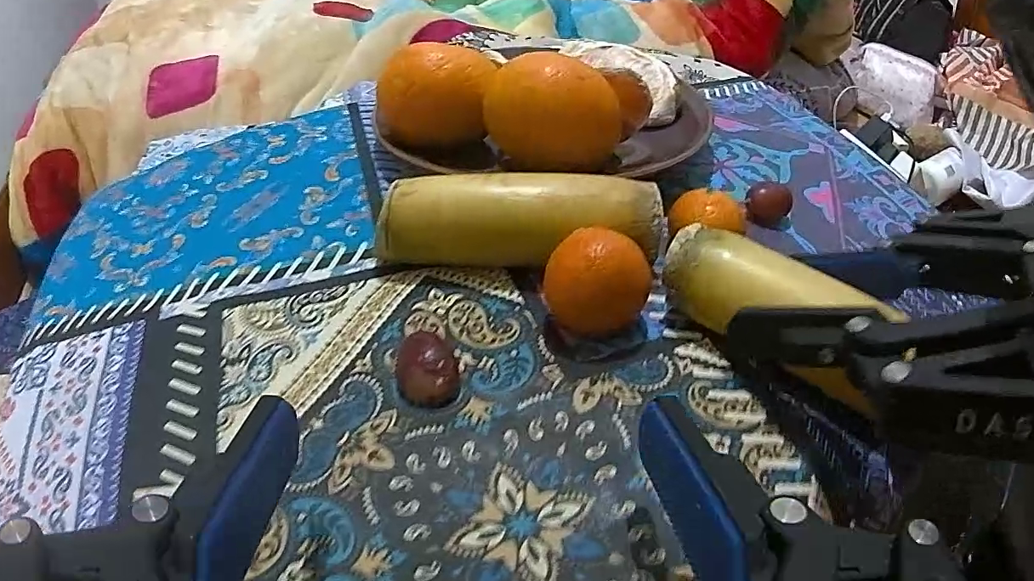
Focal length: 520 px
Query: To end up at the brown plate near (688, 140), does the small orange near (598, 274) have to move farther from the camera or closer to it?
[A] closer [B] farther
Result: B
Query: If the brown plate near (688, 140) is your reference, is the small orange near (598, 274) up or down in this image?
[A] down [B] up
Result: A
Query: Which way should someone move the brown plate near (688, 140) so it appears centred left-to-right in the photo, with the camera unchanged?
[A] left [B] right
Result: A
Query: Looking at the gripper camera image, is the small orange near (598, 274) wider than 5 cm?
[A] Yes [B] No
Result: B
